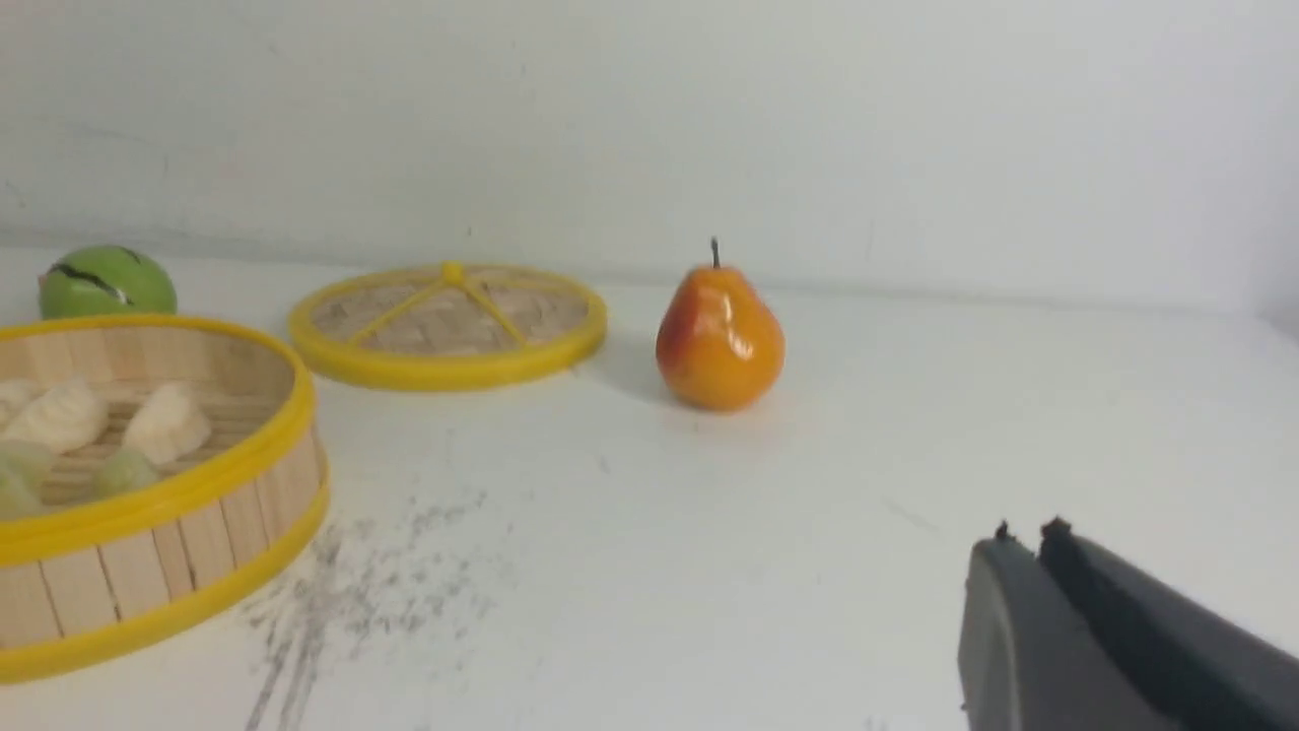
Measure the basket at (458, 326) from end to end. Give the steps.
Actual span ~ 20.6 cm
Opposite edges: (289, 326), (606, 326)
Apparent span = 606 - 289 = 317 px
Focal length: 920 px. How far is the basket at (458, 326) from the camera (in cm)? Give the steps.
Depth = focal length * actual span / apparent span = 920 * 20.6 / 317 = 59.8 cm
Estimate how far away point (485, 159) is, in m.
0.76
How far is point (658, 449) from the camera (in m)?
0.51
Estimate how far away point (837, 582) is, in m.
0.41
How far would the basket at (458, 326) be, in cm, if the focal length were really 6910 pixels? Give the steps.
Depth = focal length * actual span / apparent span = 6910 * 20.6 / 317 = 449.0 cm
